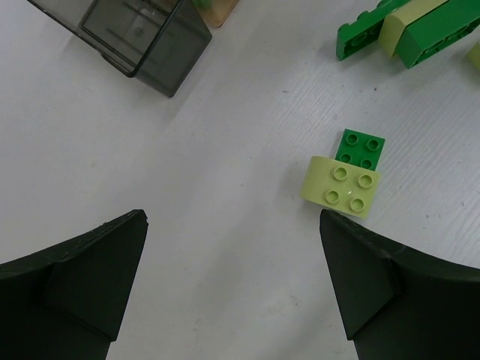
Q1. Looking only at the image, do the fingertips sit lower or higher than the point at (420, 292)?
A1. higher

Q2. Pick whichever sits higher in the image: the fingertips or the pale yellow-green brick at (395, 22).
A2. the pale yellow-green brick at (395, 22)

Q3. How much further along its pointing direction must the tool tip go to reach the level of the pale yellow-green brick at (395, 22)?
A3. roughly 5.0 in

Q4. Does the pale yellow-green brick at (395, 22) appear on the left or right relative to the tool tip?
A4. right

